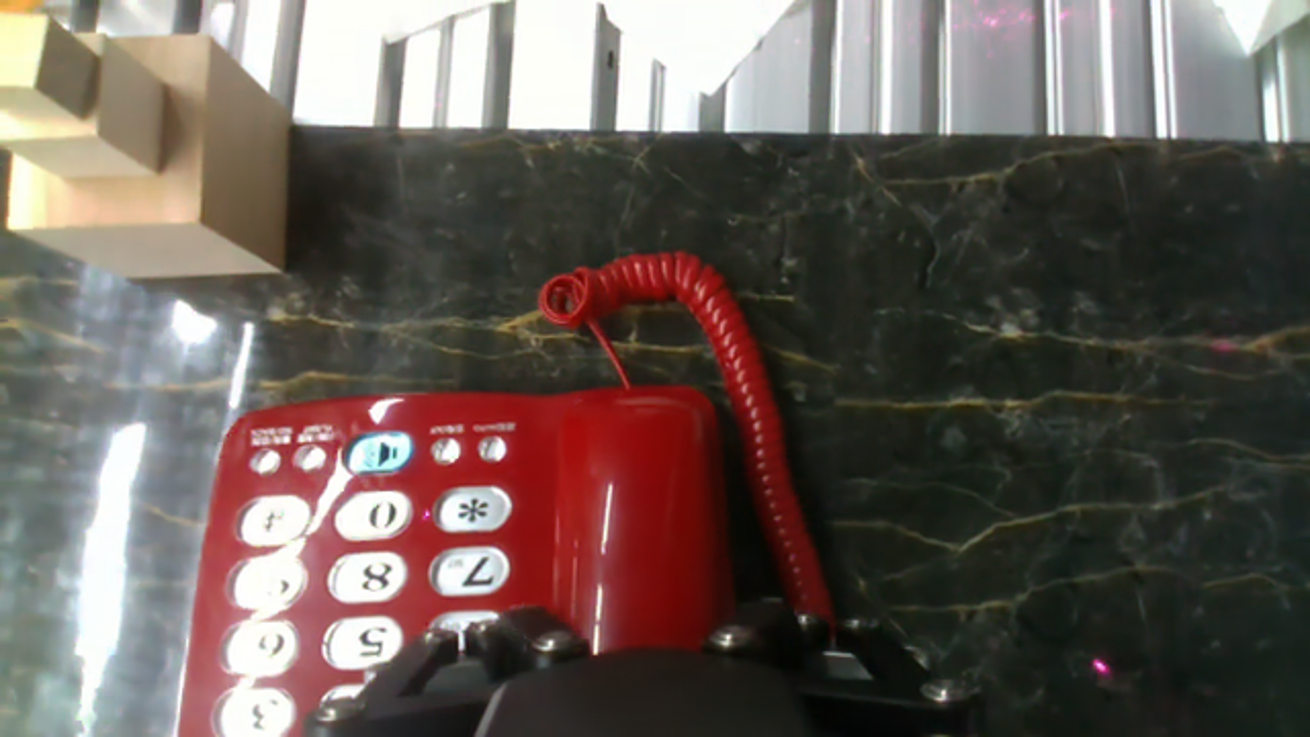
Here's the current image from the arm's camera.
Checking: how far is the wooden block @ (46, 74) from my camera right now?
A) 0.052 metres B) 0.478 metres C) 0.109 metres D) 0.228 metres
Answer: D
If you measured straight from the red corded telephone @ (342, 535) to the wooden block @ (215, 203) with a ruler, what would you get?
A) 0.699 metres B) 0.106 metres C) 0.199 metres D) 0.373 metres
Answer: B
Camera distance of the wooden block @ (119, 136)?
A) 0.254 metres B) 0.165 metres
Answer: A
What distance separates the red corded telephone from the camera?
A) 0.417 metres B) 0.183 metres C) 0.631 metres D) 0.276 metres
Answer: D
